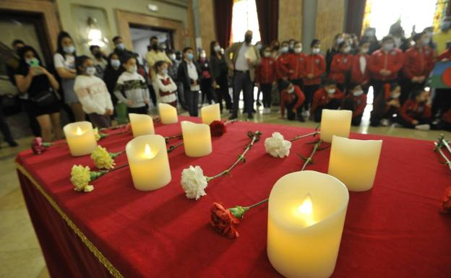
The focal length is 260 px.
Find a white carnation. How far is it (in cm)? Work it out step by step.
Pixel: (194, 182)
Endpoints: (191, 166), (196, 199)
Apparent size = √((196 - 191)² + (199 - 166)²) = 33 px
Physical size ≈ 5.5 cm
Depth = focal length × physical size / apparent size = 260 × 5.5 / 33 = 43.3 cm
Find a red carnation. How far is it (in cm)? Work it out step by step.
Pixel: (224, 222)
Endpoints: (214, 203), (234, 237)
Apparent size = √((234 - 214)² + (237 - 203)²) = 39 px
Physical size ≈ 5.3 cm
Depth = focal length × physical size / apparent size = 260 × 5.3 / 39 = 35.3 cm
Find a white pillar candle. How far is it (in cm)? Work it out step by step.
Pixel: (148, 162)
Endpoints: (144, 135), (153, 189)
Apparent size = √((153 - 144)² + (189 - 135)²) = 55 px
Physical size ≈ 10.0 cm
Depth = focal length × physical size / apparent size = 260 × 10.0 / 55 = 47.3 cm
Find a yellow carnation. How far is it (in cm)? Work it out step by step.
Pixel: (81, 178)
Endpoints: (76, 165), (85, 191)
Apparent size = √((85 - 76)² + (191 - 165)²) = 28 px
Physical size ≈ 5.1 cm
Depth = focal length × physical size / apparent size = 260 × 5.1 / 28 = 47.4 cm
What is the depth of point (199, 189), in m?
0.424
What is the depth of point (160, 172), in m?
0.473
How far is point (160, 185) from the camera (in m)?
0.478
